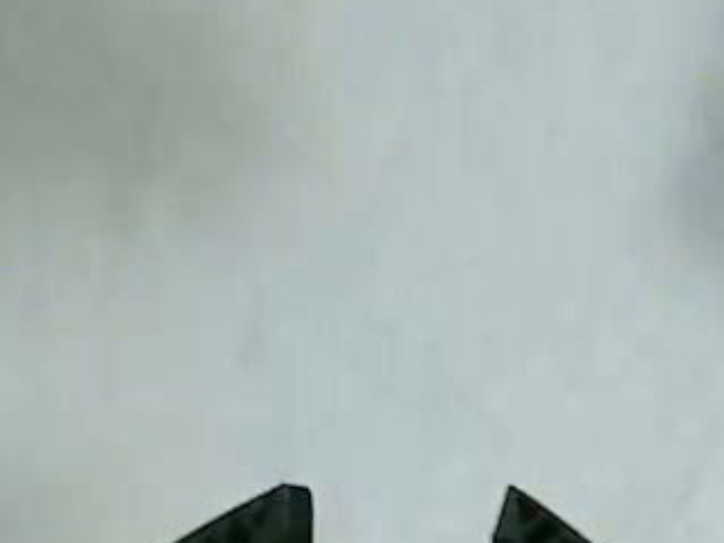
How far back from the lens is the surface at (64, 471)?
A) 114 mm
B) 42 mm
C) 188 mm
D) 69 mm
C
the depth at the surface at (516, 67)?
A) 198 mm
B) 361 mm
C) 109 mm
A
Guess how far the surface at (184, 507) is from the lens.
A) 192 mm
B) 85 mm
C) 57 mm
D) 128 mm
A
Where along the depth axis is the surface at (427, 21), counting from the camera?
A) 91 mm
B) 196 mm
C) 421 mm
B
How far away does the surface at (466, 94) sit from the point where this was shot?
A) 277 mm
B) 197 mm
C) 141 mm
B
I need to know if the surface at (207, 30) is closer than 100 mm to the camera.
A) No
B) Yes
A
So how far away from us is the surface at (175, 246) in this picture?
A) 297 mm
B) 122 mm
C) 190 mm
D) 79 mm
C
